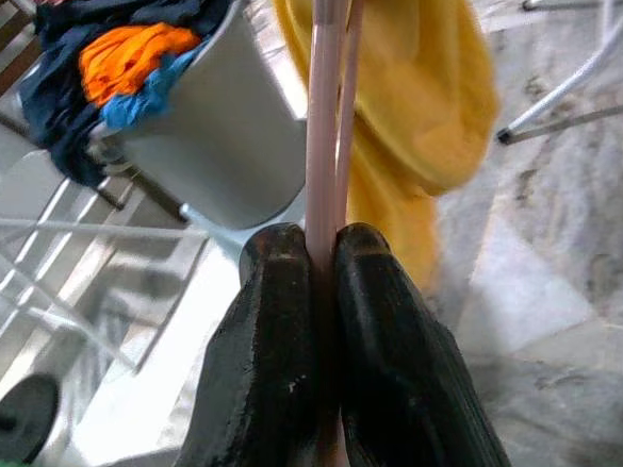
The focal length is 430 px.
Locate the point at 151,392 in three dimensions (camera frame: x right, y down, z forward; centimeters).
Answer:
(-38.9, 38.6, 104.6)

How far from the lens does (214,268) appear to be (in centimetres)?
118.7

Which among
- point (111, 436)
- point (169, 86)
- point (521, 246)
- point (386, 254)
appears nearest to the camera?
point (386, 254)

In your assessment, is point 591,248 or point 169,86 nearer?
point 169,86

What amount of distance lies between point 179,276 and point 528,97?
3.320ft

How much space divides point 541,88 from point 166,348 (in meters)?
1.102

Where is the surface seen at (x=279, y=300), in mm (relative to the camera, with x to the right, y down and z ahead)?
(-5, 10, 64)

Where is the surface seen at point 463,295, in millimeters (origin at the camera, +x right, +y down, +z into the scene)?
(290, 118, 820)

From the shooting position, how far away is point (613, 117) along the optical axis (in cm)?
86.7

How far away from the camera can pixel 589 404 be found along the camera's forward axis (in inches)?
25.42

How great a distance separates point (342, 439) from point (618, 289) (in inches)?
31.81

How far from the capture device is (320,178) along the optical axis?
0.291 ft

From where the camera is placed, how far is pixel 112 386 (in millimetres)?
1127

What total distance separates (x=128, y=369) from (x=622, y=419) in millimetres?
1062

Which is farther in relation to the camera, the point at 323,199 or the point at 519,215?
the point at 519,215

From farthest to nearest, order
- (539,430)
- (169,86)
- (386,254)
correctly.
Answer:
(539,430)
(169,86)
(386,254)

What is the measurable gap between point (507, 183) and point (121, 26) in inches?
29.97

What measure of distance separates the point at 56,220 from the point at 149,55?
1.938 ft

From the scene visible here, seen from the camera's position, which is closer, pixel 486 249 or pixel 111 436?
pixel 486 249

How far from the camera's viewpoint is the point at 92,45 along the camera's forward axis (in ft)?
1.904

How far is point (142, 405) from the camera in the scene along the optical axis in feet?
3.406

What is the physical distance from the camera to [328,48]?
86 mm

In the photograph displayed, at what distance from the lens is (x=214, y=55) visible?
0.561m
